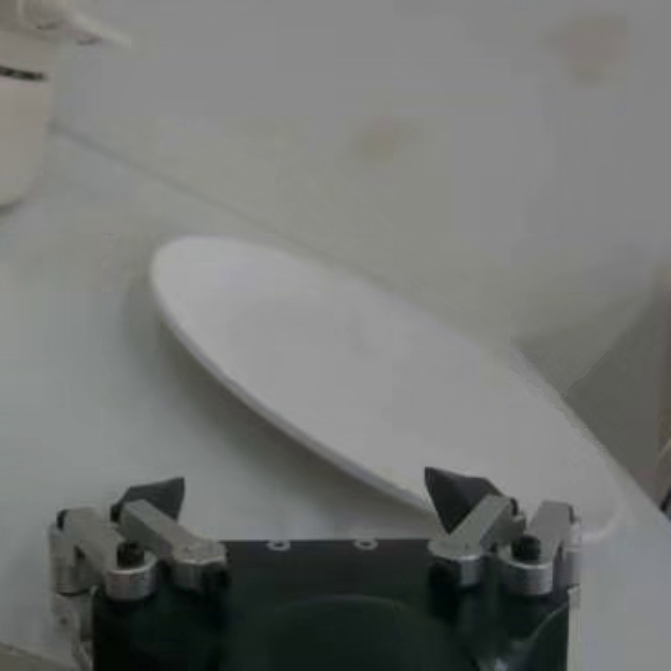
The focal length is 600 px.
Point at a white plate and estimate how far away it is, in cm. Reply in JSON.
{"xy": [361, 376], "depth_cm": 40.0}
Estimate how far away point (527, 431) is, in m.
0.412
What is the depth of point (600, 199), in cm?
69.3
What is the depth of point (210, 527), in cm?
23.2
